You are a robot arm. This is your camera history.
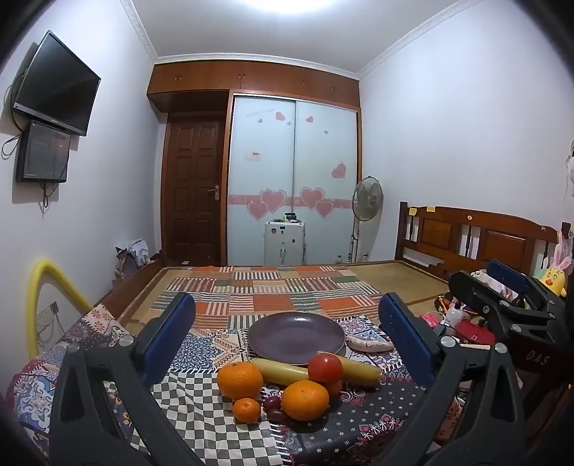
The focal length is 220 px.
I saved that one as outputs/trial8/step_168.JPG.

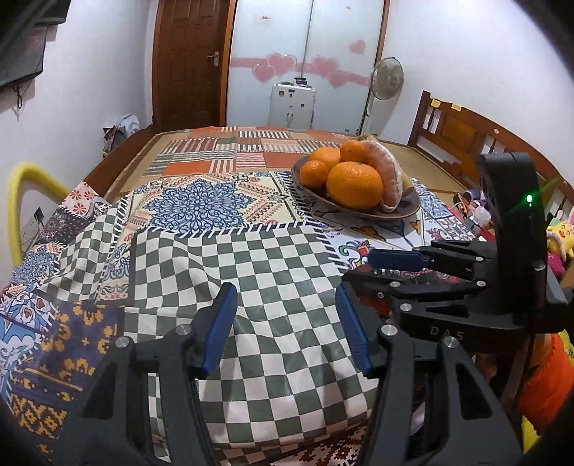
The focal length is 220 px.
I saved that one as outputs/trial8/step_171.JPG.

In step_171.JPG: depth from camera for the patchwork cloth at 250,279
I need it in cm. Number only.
18.0

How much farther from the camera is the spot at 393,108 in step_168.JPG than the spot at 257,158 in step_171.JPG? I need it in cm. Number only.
89.8

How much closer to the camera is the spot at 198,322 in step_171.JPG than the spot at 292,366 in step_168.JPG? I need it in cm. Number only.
21.6

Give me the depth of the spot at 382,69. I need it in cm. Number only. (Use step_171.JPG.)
132.5

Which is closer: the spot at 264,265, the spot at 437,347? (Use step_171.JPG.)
spot at 437,347

